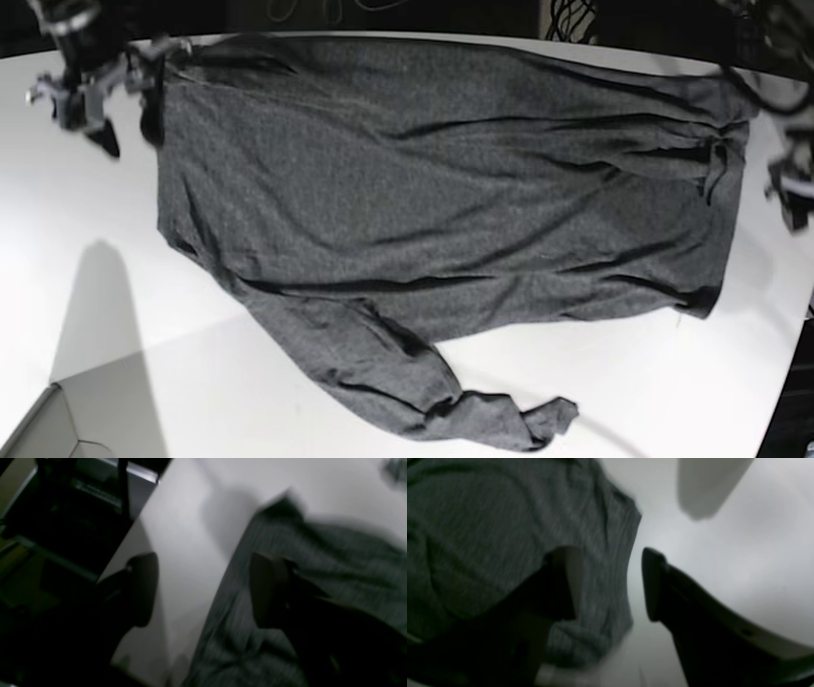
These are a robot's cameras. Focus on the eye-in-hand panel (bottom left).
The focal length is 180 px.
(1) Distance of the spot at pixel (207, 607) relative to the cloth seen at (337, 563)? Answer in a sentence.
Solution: The distance from the cloth seen at (337, 563) to the spot at pixel (207, 607) is 19.7cm.
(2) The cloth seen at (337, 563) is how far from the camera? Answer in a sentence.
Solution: The camera sees the cloth seen at (337, 563) at a depth of 25.3cm.
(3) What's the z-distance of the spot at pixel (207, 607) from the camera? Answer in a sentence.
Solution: The spot at pixel (207, 607) is at a depth of 25.0cm.
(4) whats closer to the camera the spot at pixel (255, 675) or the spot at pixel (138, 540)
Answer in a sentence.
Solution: Comparing how far the spot at pixel (255, 675) and the spot at pixel (138, 540) are from the camera, the nearer is the spot at pixel (255, 675).
